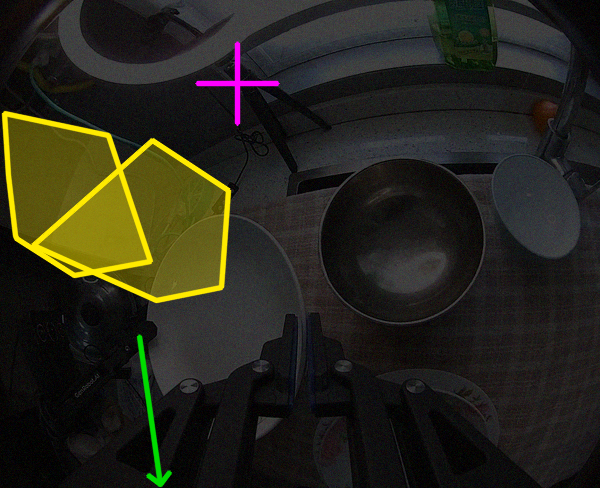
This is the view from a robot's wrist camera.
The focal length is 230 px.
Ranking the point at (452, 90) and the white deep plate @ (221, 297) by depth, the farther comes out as the point at (452, 90).
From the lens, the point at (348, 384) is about seven centimetres away.
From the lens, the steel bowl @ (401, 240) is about twenty-one centimetres away.
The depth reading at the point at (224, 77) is twenty-eight centimetres.
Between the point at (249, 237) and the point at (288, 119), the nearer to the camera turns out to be the point at (249, 237).
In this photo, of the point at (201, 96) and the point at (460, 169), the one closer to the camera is the point at (460, 169).
